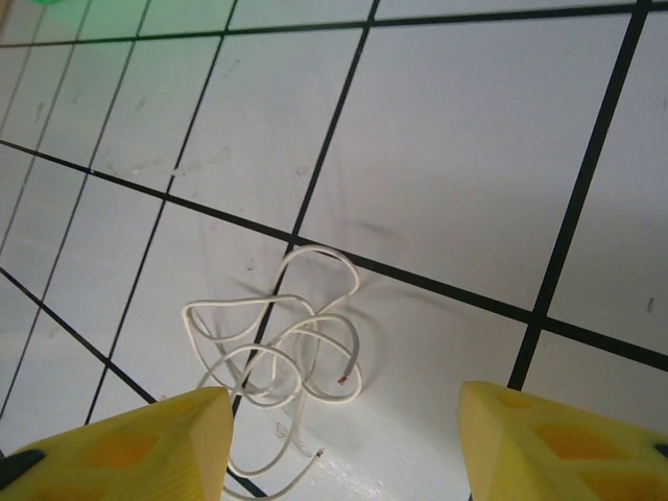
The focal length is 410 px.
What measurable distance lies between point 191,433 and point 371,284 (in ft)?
0.306

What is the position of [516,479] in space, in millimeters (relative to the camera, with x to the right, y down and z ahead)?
(29, 36, 65)

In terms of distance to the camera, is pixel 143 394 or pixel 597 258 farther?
pixel 143 394

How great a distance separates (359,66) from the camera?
178mm

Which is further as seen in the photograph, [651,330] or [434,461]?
[434,461]

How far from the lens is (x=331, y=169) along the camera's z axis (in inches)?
6.87

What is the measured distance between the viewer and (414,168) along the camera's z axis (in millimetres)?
154

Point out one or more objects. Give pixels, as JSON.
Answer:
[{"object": "white cables", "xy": [282, 360]}]

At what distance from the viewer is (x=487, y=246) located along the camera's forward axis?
5.28 inches

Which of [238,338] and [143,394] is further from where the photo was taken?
[143,394]

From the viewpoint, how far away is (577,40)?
0.433 feet

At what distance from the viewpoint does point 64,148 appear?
0.318 metres

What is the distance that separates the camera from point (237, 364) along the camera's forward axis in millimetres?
181

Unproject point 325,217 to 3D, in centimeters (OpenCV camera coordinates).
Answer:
(-0.4, -1.5, 17.2)

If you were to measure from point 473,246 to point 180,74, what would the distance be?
8.32 inches

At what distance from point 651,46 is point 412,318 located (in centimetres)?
10.9

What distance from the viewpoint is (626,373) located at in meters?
0.109

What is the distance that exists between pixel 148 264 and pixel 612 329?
21.6cm
